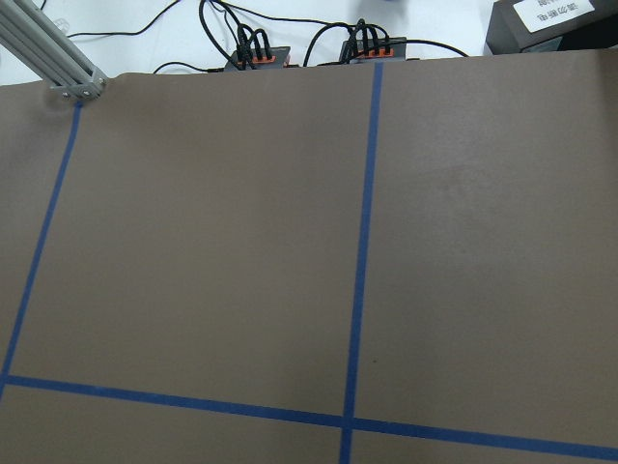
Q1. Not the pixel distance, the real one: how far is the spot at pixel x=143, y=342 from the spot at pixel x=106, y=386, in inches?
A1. roughly 2.3 inches

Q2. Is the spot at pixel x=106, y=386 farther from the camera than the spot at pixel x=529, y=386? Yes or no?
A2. yes

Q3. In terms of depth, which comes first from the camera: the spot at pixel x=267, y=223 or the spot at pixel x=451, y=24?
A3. the spot at pixel x=267, y=223

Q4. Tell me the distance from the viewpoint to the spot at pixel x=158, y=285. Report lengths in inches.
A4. roughly 19.6 inches

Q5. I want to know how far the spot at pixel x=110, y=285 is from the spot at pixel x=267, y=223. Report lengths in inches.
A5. roughly 7.7 inches

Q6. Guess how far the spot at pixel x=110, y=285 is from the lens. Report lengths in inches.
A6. roughly 20.1 inches

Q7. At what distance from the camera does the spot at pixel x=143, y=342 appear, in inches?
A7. roughly 18.9 inches

